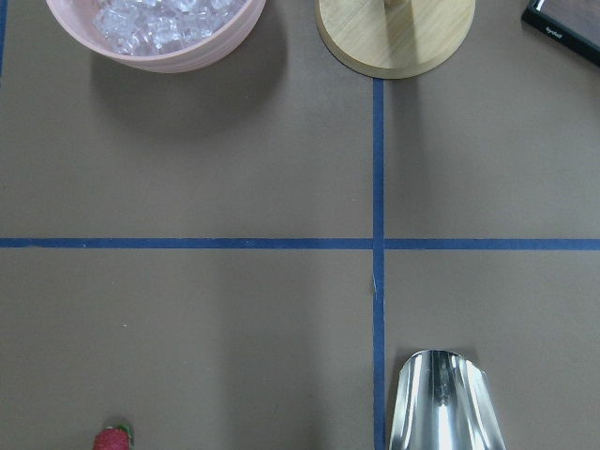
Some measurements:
Query: What is the distance between the camera and the spot at (x=216, y=84)?
A: 14.8 cm
B: 30.5 cm
C: 43.7 cm
D: 21.2 cm
Result: C
Query: Depth of the spot at (x=527, y=427) from the viewer?
A: 37.9 cm
B: 63.9 cm
Result: A
Query: Any idea how far the spot at (x=216, y=84) is from the spot at (x=493, y=286)?
A: 9.3 cm
B: 32.9 cm
C: 4.9 cm
D: 17.5 cm
Result: B
Query: How far does the spot at (x=199, y=49) lie from the point of view of this shot?
A: 60.2 cm
B: 20.7 cm
C: 35.3 cm
Result: C
Query: Camera-to-spot at (x=104, y=43) range?
A: 19.9 cm
B: 39.0 cm
Result: B
